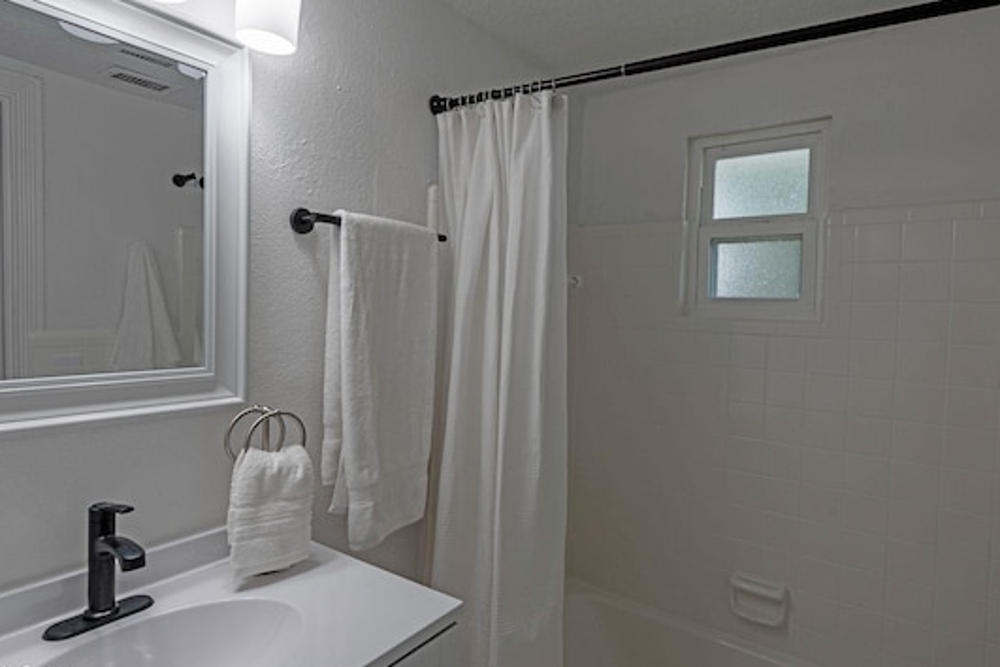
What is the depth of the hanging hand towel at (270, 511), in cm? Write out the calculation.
Endpoints: (252, 447), (252, 577)
Physical size ~ 24.5 cm
Apparent size = 577 - 447 = 130 px
Focal length ~ 560 px
Distance = focal length * physical size / apparent size = 560 * 24.5 / 130 = 105.5 cm
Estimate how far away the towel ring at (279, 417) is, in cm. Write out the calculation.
Endpoints: (243, 441), (308, 438)
Physical size ~ 14.1 cm
Apparent size = sqrt((308 - 243)**2 + (441 - 438)**2) = 65 px
Distance = focal length * physical size / apparent size = 560 * 14.1 / 65 = 121.5 cm
